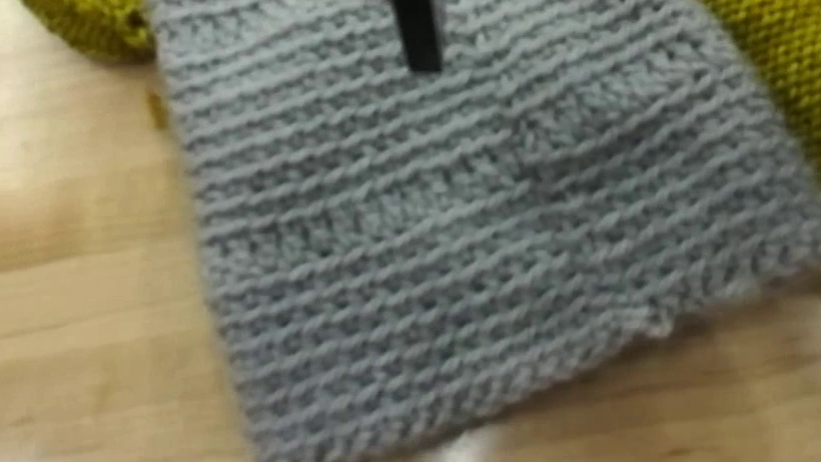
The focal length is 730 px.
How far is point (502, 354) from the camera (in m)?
0.172
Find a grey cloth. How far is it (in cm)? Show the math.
Pixel: (476, 220)
Opposite edges: (193, 191), (722, 30)
Apparent size = √((722 − 193)² + (191 − 30)²) = 553 px
Real size ≈ 13.6 cm
Distance = focal length × real size / apparent size = 730 × 13.6 / 553 = 18.0 cm
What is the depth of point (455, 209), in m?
0.178
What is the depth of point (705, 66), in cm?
18.0
